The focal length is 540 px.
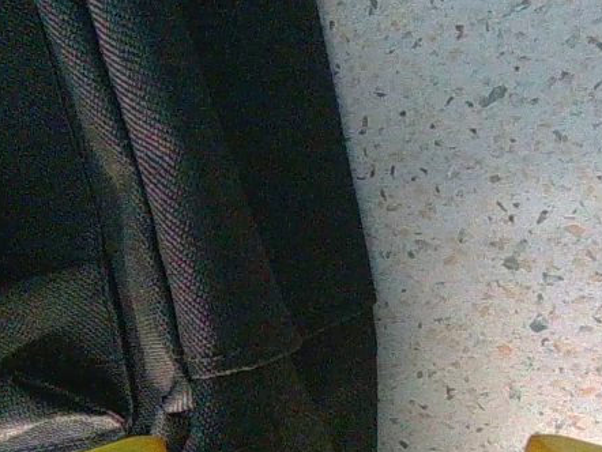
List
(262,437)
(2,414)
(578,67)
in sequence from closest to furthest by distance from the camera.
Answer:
(262,437) < (578,67) < (2,414)

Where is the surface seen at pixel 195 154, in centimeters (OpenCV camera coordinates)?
(-2.0, -1.4, 10.5)

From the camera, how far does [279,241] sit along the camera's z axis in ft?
0.47

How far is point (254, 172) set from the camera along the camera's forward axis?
0.14 m

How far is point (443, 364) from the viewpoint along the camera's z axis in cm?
14.7

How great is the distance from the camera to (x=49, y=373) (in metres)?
0.15

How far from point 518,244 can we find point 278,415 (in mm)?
76

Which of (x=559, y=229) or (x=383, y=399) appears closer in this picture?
(x=559, y=229)

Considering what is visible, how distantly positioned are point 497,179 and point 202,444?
97 mm

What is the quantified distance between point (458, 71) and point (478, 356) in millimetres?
78

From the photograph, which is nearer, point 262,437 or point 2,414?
point 262,437

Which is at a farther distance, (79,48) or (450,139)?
(450,139)

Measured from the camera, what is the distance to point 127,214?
0.11 meters

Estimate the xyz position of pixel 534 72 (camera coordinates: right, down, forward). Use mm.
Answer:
(59, -39, 133)

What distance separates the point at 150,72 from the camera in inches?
4.17

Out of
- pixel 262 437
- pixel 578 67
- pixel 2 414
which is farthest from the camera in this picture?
pixel 2 414

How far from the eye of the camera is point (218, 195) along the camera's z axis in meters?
0.11

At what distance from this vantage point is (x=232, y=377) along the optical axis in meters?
0.10

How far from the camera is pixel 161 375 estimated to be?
0.11m

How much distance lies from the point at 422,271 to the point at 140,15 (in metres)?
0.10

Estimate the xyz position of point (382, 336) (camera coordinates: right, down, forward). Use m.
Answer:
(0.024, 0.033, 0.158)

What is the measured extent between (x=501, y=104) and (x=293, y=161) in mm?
58
